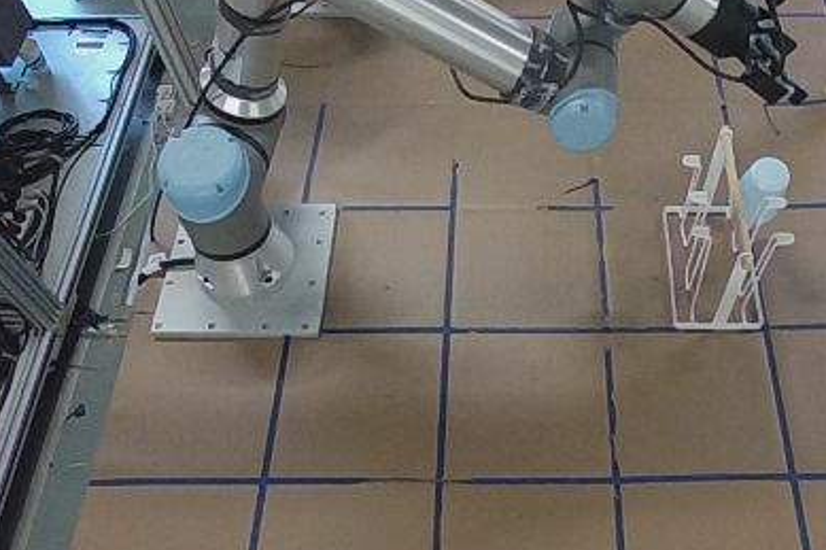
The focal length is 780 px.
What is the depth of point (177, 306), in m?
1.184
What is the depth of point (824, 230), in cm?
126.3
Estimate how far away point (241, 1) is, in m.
0.931
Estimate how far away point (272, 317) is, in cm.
118.1
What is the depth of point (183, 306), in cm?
118.5
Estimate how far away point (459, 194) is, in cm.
131.2
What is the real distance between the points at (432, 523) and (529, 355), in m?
0.287
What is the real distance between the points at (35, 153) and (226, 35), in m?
1.630
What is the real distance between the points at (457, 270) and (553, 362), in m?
0.224
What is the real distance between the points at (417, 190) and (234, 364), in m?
0.416
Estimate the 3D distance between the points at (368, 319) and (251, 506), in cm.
32.2
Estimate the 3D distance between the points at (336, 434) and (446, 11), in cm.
57.6
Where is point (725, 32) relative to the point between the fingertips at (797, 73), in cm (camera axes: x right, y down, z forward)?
-11.8, -1.2, -9.4
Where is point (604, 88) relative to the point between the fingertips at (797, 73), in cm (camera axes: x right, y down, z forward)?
-26.6, 7.5, -15.6
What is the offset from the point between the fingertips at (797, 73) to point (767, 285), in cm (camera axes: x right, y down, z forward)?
2.5, 25.3, 20.2
